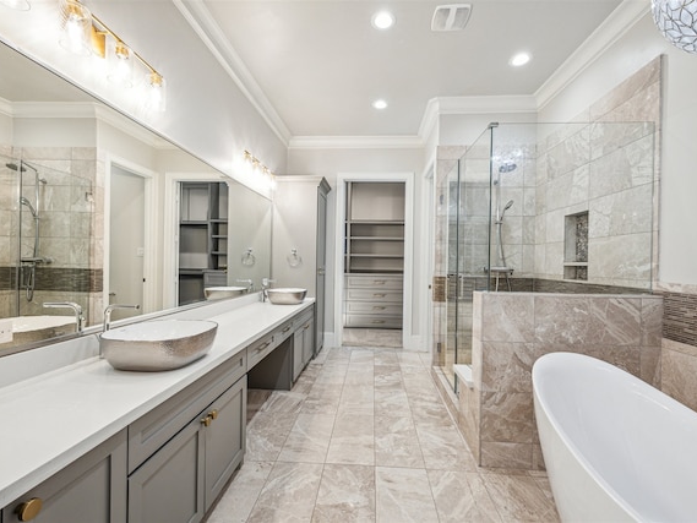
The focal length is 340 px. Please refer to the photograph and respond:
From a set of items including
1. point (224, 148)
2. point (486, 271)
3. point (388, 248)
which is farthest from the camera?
point (388, 248)

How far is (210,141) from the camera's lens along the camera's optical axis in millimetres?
2428

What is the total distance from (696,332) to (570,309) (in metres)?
0.52

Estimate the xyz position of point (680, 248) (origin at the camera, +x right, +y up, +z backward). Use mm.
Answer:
(1705, 69, -1743)

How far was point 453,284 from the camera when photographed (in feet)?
10.1

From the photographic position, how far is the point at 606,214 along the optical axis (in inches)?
89.0

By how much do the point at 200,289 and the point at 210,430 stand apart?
3.52ft

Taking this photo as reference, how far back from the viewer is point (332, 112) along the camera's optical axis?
142 inches

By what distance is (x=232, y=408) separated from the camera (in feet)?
5.43

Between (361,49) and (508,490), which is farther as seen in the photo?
(361,49)

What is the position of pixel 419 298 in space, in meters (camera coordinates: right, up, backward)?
(0.90, -0.46, -4.29)

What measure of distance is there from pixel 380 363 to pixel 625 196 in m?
2.72

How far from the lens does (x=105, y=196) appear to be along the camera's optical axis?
147 centimetres

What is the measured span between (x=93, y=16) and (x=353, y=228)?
474cm

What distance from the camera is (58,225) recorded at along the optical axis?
125 centimetres

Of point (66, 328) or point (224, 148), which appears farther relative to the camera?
point (224, 148)

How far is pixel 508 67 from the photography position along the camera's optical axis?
110 inches

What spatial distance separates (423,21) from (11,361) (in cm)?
272

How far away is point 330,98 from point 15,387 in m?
3.12

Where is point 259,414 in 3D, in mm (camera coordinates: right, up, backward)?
(-670, -1148, -2552)

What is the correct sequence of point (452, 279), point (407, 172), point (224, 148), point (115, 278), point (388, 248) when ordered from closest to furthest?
point (115, 278) → point (224, 148) → point (452, 279) → point (407, 172) → point (388, 248)

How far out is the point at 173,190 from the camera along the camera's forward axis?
1.98m
